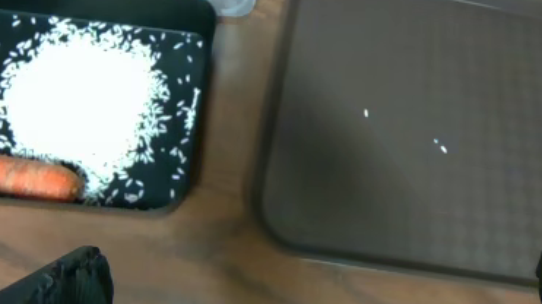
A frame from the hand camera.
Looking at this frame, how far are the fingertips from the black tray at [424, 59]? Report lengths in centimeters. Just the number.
37.6
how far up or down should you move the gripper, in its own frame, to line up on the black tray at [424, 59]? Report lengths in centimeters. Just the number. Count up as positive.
-9.0
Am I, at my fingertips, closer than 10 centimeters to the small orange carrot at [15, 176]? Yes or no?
no
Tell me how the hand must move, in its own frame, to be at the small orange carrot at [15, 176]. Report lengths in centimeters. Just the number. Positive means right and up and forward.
(-21.4, -11.8, 19.9)
